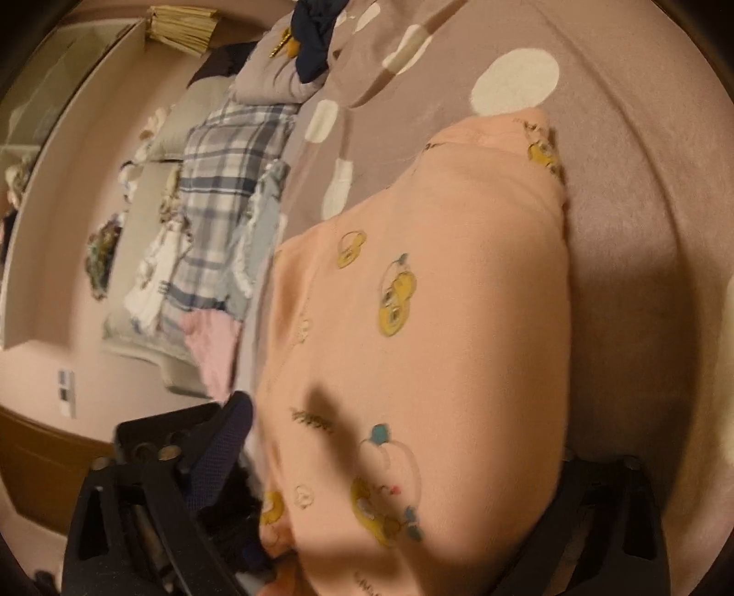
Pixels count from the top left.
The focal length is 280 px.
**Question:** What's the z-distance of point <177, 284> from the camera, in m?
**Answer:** 0.539 metres.

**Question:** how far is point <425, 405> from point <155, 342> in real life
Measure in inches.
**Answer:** 40.0 inches.

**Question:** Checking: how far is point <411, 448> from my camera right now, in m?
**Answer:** 0.072 metres.

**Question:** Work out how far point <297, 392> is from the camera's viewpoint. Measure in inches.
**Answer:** 5.4 inches.

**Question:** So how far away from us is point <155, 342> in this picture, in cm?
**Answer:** 76.8 centimetres.

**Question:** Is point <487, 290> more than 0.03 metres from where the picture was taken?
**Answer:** Yes.

